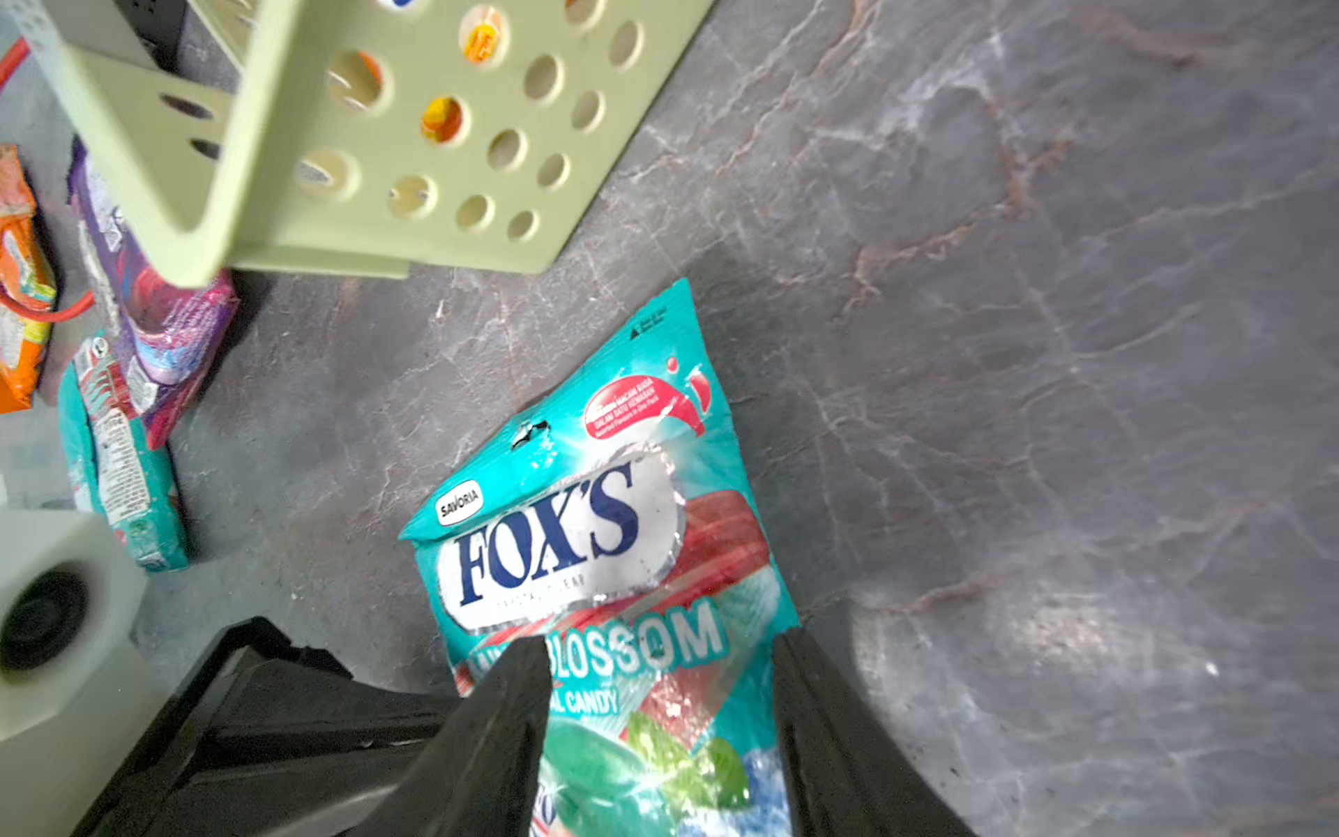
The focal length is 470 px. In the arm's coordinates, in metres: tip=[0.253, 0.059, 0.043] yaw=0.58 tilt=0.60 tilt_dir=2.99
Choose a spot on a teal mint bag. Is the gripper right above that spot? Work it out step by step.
Teal mint bag: at (588, 538)
Going straight down, the gripper lands at: (674, 656)
Offset right in the image: about -0.024 m
Offset up in the image: about 0.020 m
Image right, in the arm's axes = (cos(yaw), sin(yaw)) = (cos(0.58), sin(0.58)) = (0.836, 0.548)
Image up, in the arm's axes = (-sin(yaw), cos(yaw)) = (-0.548, 0.836)
Move = offset right * image right + offset up * image up = -0.024 * (0.836, 0.548) + 0.020 * (-0.548, 0.836) = (-0.031, 0.004) m
New position = tip + move = (0.253, 0.059) + (-0.031, 0.004) = (0.222, 0.063) m
Distance to move = sqrt((-0.031)^2 + 0.004^2) = 0.031 m
Lined up (within 0.02 m)? 0.031 >= 0.02, so no
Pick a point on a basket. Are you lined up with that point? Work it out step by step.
Basket: at (420, 129)
Going straight down, the gripper lands at: (674, 656)
Offset right in the image: about -0.033 m
Offset up in the image: about 0.096 m
Image right, in the arm's axes = (cos(yaw), sin(yaw)) = (cos(0.58), sin(0.58)) = (0.836, 0.548)
Image up, in the arm's axes = (-sin(yaw), cos(yaw)) = (-0.548, 0.836)
Move = offset right * image right + offset up * image up = -0.033 * (0.836, 0.548) + 0.096 * (-0.548, 0.836) = (-0.080, 0.062) m
New position = tip + move = (0.253, 0.059) + (-0.080, 0.062) = (0.173, 0.121) m
Distance to move = sqrt((-0.080)^2 + 0.062^2) = 0.101 m
Lined up (within 0.02 m)? 0.101 >= 0.02, so no
